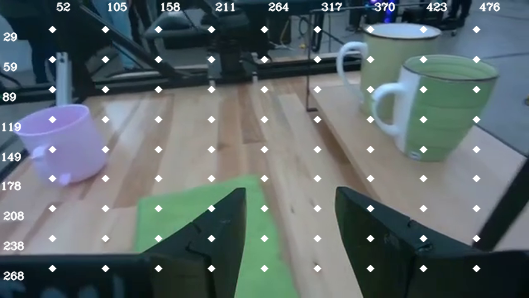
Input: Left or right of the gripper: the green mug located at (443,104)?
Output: right
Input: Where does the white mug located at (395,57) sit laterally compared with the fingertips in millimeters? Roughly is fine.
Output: right by 158
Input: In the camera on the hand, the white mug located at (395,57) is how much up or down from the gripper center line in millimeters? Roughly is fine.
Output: up by 47
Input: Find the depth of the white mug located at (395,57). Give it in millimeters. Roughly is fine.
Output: 347
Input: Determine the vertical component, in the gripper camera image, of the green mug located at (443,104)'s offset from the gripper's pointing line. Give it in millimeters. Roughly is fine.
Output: up by 5
